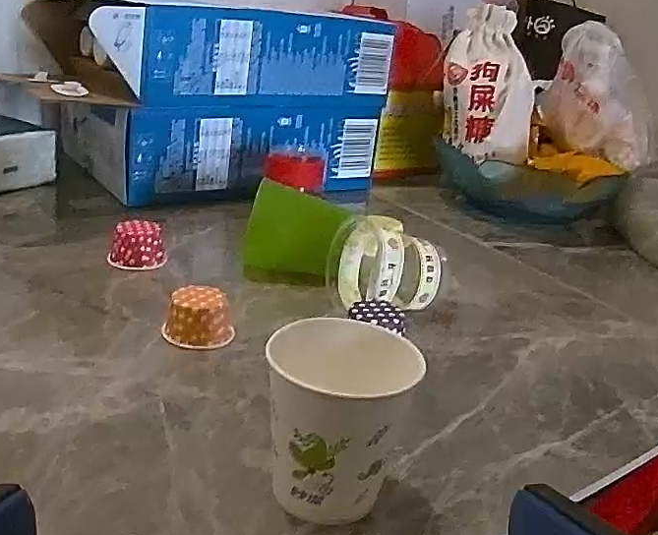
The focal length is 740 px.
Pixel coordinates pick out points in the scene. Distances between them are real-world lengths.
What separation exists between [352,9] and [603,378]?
0.677 meters

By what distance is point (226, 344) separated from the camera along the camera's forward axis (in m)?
0.486

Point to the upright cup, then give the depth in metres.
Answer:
[337, 418], 0.302 metres

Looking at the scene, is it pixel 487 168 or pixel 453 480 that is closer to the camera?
pixel 453 480

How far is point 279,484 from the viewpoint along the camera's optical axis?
33.6cm

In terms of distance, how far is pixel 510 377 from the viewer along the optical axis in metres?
0.494

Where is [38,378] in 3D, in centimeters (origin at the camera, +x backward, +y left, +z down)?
(-41.7, 17.5, 6.6)

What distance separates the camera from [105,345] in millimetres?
465

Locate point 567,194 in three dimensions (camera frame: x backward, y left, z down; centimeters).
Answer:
(-78.7, -26.5, -8.4)

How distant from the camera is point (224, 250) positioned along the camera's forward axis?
2.115 ft

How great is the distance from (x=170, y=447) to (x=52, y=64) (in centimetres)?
65.5

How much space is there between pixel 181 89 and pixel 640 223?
0.520 m

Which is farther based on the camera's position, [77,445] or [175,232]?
[175,232]

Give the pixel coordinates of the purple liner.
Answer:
(377, 315)

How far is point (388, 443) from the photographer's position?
32.1 cm

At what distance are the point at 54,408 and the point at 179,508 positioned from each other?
0.362 feet

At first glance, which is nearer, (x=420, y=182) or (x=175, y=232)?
(x=175, y=232)

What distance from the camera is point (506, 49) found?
31.98 inches

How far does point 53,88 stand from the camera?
69.0 cm
